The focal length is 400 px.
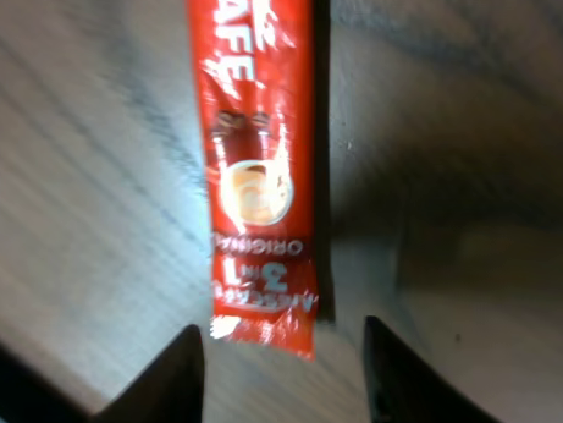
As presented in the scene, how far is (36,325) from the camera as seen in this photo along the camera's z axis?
0.161 m

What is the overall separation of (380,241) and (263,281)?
0.033 meters

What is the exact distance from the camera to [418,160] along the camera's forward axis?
94mm

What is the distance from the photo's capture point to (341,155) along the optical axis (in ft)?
0.324

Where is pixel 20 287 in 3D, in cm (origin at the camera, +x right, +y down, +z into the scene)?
(-10.4, 3.0, 15.5)

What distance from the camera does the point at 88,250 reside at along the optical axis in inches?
5.36

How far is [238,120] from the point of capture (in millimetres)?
92

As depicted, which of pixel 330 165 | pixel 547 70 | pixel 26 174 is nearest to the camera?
pixel 547 70

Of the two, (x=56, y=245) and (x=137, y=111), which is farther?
(x=56, y=245)

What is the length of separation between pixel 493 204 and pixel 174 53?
87 millimetres

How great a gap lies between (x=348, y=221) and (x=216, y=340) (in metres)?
0.065

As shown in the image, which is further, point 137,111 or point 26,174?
point 26,174

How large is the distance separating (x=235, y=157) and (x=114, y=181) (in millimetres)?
48

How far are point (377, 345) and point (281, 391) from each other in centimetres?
6.9

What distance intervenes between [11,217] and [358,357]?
130 millimetres

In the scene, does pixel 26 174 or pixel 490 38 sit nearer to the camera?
pixel 490 38

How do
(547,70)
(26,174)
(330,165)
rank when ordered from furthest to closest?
1. (26,174)
2. (330,165)
3. (547,70)

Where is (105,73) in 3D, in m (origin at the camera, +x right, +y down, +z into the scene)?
(-0.049, -0.038, 0.108)

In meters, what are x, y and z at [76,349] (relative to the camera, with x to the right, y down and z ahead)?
(-0.084, 0.056, 0.160)

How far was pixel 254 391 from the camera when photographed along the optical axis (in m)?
0.140

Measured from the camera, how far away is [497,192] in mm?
92

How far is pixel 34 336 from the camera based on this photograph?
164 mm

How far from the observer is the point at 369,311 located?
113mm
